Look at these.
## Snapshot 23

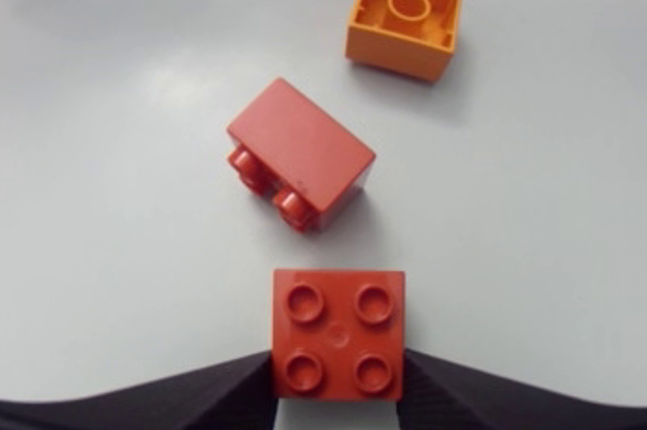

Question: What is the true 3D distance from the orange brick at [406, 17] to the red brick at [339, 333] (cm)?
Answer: 9.3

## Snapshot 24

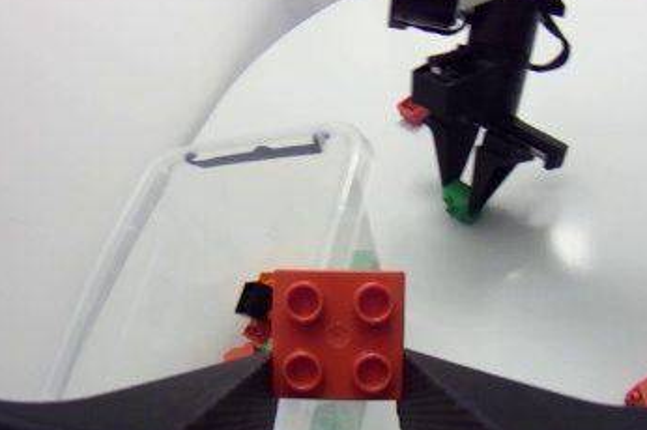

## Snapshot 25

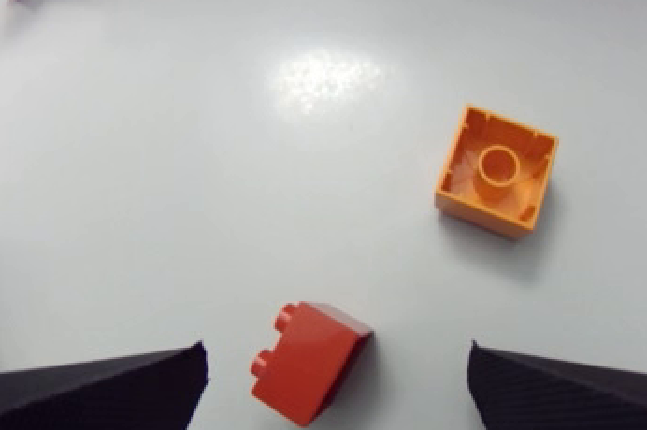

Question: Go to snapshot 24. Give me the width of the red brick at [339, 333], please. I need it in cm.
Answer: 3.1

